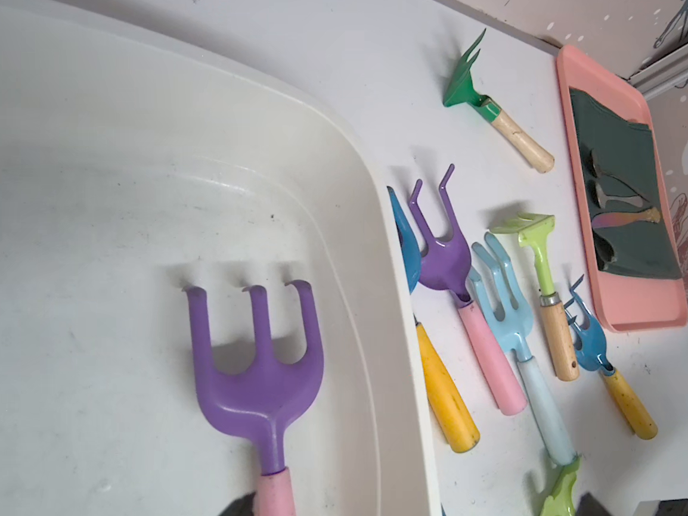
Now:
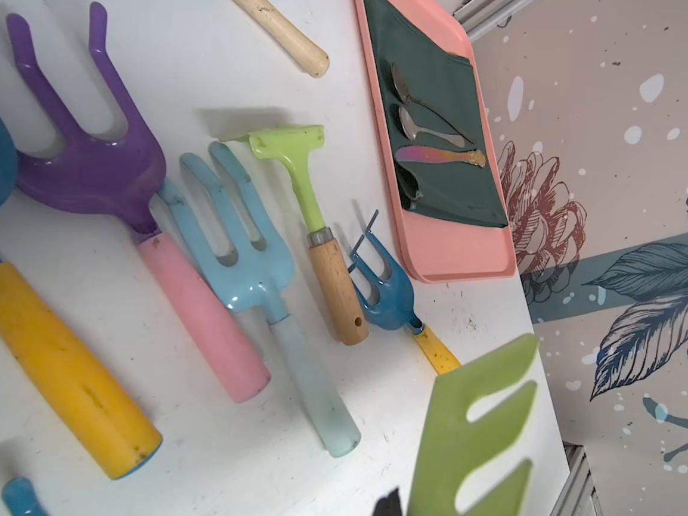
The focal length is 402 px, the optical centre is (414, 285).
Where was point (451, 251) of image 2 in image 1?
[631, 303]
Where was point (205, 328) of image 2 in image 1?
[493, 363]
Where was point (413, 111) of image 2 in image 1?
[604, 183]
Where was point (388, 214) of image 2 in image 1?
[586, 274]
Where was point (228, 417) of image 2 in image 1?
[498, 424]
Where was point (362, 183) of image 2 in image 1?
[568, 250]
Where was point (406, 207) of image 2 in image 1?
[600, 268]
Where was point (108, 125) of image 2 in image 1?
[443, 231]
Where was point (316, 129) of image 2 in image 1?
[550, 219]
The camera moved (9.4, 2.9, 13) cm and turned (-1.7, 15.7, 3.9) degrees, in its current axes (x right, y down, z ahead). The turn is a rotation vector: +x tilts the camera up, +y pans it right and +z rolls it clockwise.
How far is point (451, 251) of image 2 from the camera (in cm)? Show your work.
Match in image 1: (631, 303)
Lens distortion: small
Corrected for the turn = (631, 303) rotated by (1.7, -15.7, -3.9) degrees = (505, 280)
Shift in x = 505 - 451 = 54 px
Pixels from centre = 505 - 414 = 91 px
Depth = (focal length × move right - pixels from centre × move ahead) / shift = (402 × 9.4 - 91 × 13) / 54 = (3778.8 - 1183) / 54 = 2595.8 / 54 = 48.1 cm
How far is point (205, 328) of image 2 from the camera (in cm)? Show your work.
Match in image 1: (493, 363)
Lens distortion: small
Corrected for the turn = (493, 363) rotated by (1.7, -15.7, -3.9) degrees = (386, 348)
Shift in x = 386 - 205 = 181 px
Pixels from centre = 386 - 414 = -28 px
Depth = (focal length × move right - pixels from centre × move ahead) / shift = (402 × 9.4 - (-28) × 13) / 181 = (3778.8 - (-364)) / 181 = 4142.8 / 181 = 22.9 cm
